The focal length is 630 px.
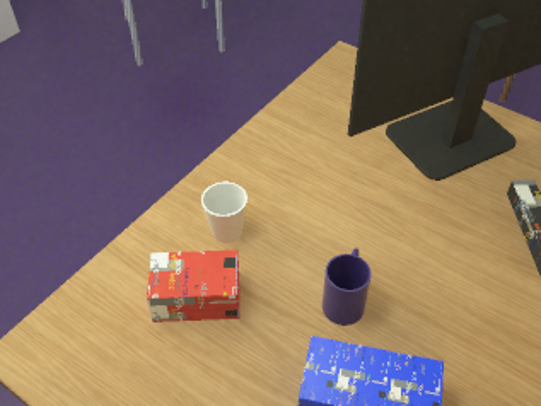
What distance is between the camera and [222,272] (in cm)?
96.1

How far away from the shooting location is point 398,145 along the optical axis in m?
1.225

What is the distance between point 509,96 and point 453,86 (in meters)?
1.747

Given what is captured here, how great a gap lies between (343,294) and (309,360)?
10.9cm

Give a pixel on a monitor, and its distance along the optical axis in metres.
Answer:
(461,26), 1.023 metres

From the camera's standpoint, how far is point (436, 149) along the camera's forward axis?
1215 mm

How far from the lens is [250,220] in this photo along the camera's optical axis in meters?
1.113

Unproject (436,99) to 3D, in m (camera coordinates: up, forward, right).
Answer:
(0.187, 1.130, 0.300)

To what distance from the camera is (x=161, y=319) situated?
97.7 cm

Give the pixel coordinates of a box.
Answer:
(372, 391)

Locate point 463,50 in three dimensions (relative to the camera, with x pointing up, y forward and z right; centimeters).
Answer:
(26.3, 106.9, 33.2)

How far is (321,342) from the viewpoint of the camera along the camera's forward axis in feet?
2.899

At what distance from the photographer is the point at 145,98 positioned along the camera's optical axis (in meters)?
2.703

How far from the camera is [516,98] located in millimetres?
2695
